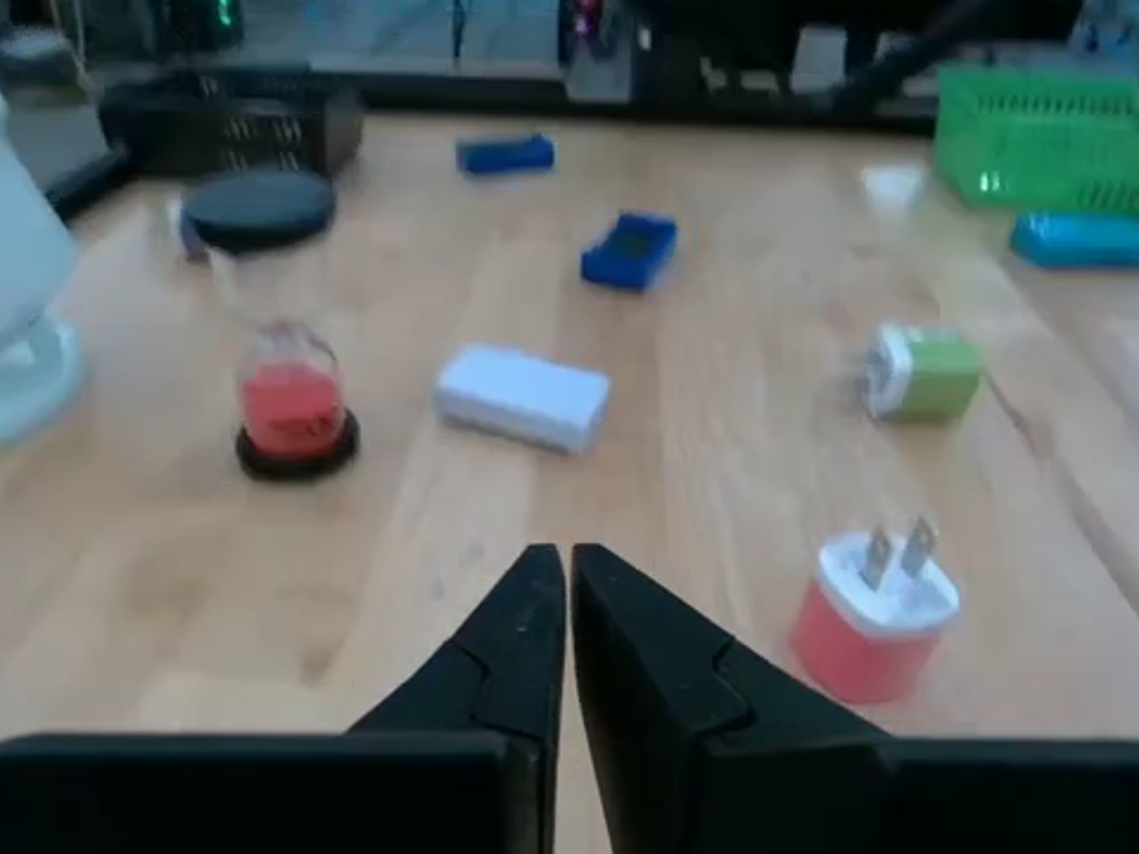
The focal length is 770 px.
Looking at the red sand timer located at x=297, y=442, how wide is it? Answer in a sentence.

It's about 3 centimetres across.

Depth estimate for the red sand timer located at x=297, y=442, please. Tell me briefly.

About 27 centimetres.

Please, the length of the red sand timer located at x=297, y=442? Answer in a sentence.

It's about 5 centimetres long.

